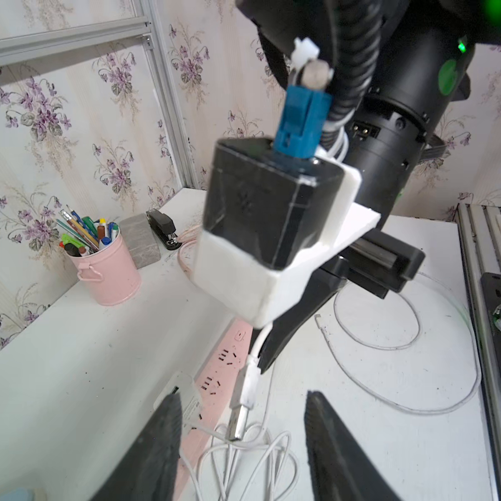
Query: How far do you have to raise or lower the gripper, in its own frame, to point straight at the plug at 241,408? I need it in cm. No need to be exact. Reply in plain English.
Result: The TCP, moving up or down in the tool frame to center on the plug at 241,408, needs to go 3 cm down.
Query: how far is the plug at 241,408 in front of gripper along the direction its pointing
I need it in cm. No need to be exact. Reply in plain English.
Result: In the gripper's forward direction, the gap from the tips to the plug at 241,408 measures 2 cm.
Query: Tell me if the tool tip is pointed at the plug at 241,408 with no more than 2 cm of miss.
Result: nope
